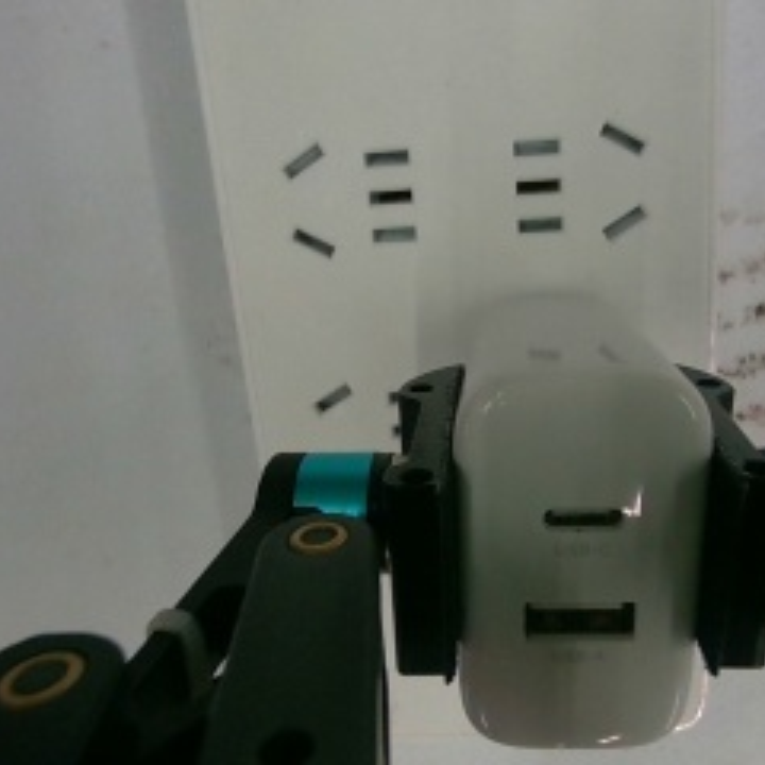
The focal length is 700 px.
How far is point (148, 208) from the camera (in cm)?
14.8
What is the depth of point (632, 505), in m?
0.081
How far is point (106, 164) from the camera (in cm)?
14.6
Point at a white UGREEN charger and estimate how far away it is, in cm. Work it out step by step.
Pixel: (584, 428)
Edges: (464, 517), (699, 526)
Size in pixels = √((699 - 464)² + (526 - 517)²) = 235 px
Actual size ≈ 2.8 cm
Depth = focal length × actual size / size in pixels = 700 × 2.8 / 235 = 8.3 cm
